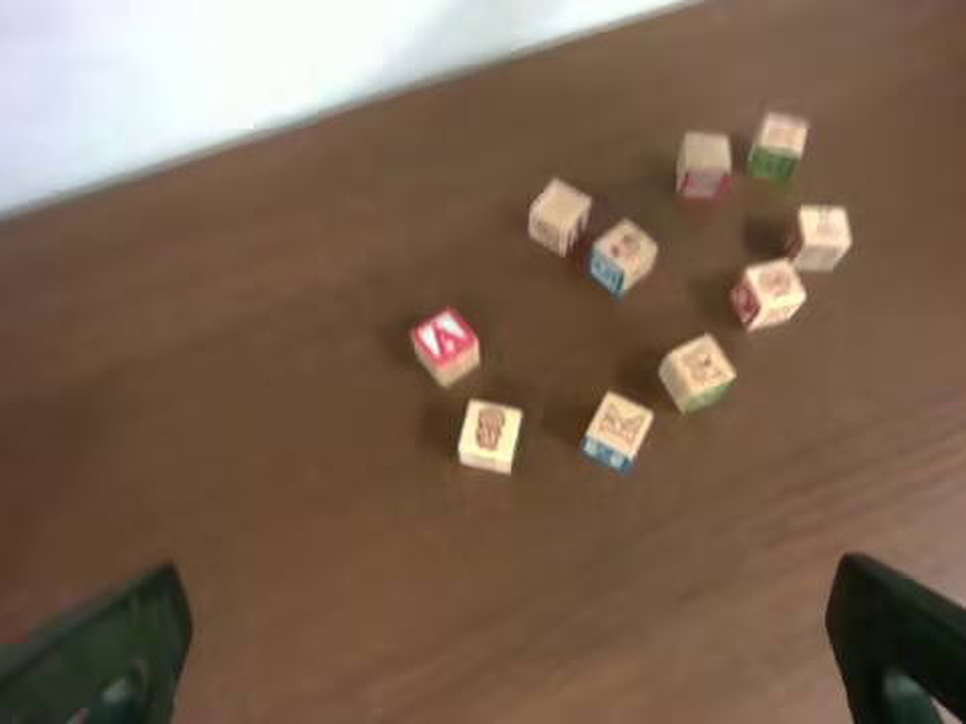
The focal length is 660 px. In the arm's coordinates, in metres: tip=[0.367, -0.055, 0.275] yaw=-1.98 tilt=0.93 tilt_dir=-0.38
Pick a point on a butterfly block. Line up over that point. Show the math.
Butterfly block: pixel (620, 423)
Spot straight below the gripper: (522, 667)
Offset right in the image ≈ 0.056 m
Offset up in the image ≈ 0.128 m
Image right, in the arm's axes = (cos(yaw), sin(yaw)) = (cos(-1.98), sin(-1.98)) = (-0.398, -0.917)
Image up, in the arm's axes = (-sin(yaw), cos(yaw)) = (0.917, -0.398)
Move = offset right · image right + offset up · image up = 0.056 · (-0.398, -0.917) + 0.128 · (0.917, -0.398) = (0.095, -0.102) m
Goal = tip + move = (0.367, -0.055) + (0.095, -0.102) = (0.462, -0.157) m
Distance to move = √(0.095² + (-0.102)²) = 0.139 m
Lined up already (within 0.02 m)? 0.139 ≥ 0.02, so no
